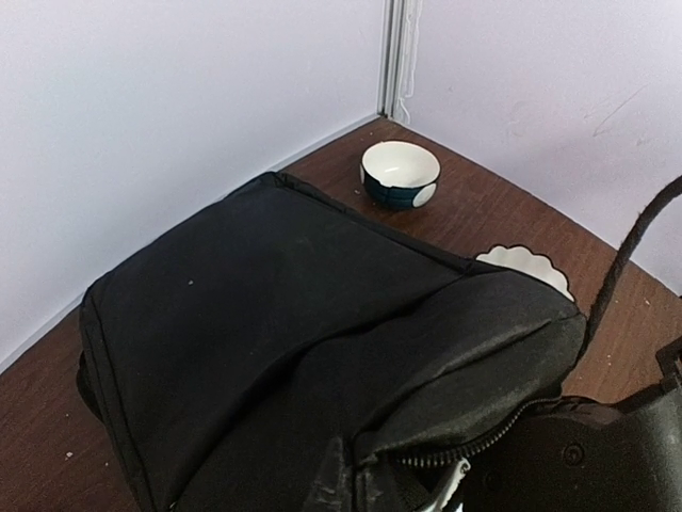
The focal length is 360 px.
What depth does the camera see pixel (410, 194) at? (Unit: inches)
Looking through the camera, pixel (410, 194) is about 18.0 in away.
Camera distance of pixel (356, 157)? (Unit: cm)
Pixel (356, 157) sits 59.2 cm from the camera.
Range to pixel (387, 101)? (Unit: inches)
Along the camera's viewing axis, pixel (387, 101) is 28.3 in out.
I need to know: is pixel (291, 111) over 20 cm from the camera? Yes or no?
yes
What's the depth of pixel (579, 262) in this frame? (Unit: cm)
From where the picture was taken, pixel (579, 262) is about 46.2 cm away.
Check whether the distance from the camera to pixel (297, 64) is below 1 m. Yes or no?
yes
